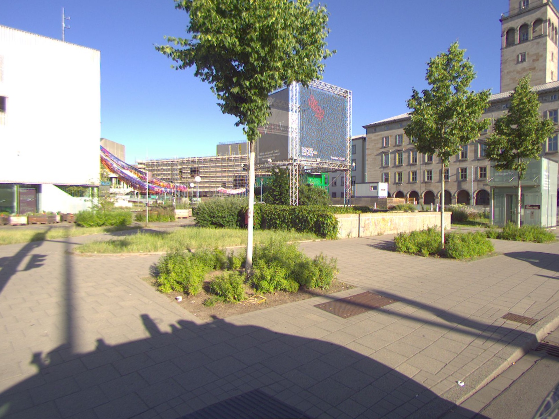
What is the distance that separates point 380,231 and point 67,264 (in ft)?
37.4

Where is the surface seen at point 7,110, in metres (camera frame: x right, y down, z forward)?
(-19.72, -6.95, 26.03)

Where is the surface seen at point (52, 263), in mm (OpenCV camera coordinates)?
(-4816, 1109, 7630)

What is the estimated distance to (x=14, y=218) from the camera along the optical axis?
21293 mm

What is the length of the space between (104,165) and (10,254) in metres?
30.0

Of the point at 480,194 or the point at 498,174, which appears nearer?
the point at 498,174

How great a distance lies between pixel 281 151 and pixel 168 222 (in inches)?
361

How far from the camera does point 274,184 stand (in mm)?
22212

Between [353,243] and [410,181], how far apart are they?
227 feet

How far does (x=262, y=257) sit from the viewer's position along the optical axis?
683 cm

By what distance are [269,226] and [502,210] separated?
619 inches

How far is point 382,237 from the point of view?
525 inches

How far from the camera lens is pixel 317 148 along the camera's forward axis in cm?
2144

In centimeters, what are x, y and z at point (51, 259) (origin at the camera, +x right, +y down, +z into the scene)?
(-525, 111, 828)

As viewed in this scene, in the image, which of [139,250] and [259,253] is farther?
[139,250]

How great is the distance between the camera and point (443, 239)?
1067 cm

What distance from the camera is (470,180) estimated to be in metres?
64.9

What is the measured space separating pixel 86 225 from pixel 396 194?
69.1 meters

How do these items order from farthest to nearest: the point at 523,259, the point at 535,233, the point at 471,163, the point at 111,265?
the point at 471,163 > the point at 535,233 > the point at 523,259 > the point at 111,265

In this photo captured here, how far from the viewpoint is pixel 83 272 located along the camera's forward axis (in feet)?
22.4

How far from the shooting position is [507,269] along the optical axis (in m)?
7.40

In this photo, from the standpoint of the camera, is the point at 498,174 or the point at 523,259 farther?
the point at 498,174

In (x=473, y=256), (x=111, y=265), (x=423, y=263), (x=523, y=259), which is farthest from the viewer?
(x=473, y=256)
